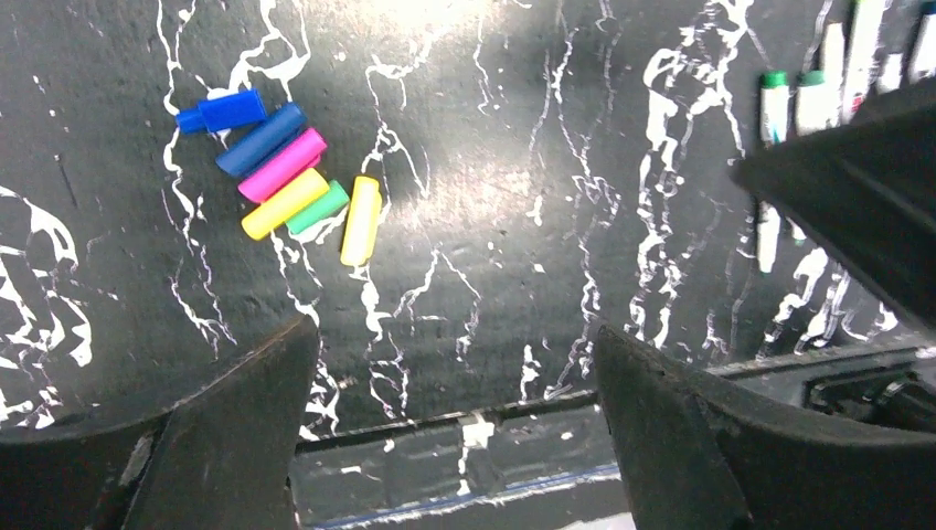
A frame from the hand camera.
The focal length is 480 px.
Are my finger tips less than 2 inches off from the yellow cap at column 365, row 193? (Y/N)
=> N.
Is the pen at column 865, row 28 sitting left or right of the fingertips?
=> With the gripper as reference, the pen at column 865, row 28 sits to the right.
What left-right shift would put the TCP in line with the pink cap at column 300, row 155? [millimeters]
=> Measured sideways from the fingers, the position of the pink cap at column 300, row 155 is 68 millimeters left.
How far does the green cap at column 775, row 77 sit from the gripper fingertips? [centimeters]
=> The green cap at column 775, row 77 lies roughly 24.6 centimeters from the fingertips.
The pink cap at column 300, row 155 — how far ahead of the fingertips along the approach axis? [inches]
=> The pink cap at column 300, row 155 lies ahead of the gripper tips, along the gripper axis, by 3.5 inches.
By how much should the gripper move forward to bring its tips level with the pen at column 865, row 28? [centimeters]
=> Only counting the approach direction, the pen at column 865, row 28 is forward of the fingertip plane by 19.5 centimeters.
